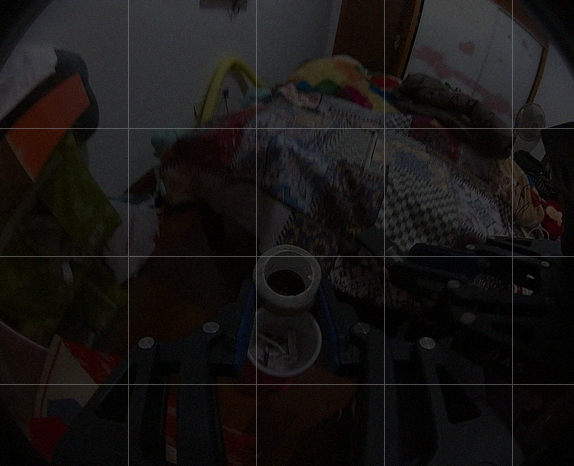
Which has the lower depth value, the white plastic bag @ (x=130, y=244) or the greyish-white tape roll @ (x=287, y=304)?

the greyish-white tape roll

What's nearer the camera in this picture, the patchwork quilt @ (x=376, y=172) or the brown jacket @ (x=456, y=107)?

the patchwork quilt

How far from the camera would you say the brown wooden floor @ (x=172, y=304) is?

66.3 cm

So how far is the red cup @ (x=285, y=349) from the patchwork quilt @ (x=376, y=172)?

54.3 cm

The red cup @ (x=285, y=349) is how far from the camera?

59.2 cm

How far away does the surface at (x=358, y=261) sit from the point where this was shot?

42.1 cm

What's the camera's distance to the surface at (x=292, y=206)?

39.7 cm

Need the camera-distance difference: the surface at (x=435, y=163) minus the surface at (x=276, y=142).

13.0 cm

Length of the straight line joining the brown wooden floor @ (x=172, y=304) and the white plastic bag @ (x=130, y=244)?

26.8 cm

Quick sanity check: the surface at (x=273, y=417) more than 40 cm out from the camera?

yes

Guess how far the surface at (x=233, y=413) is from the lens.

47.7 cm

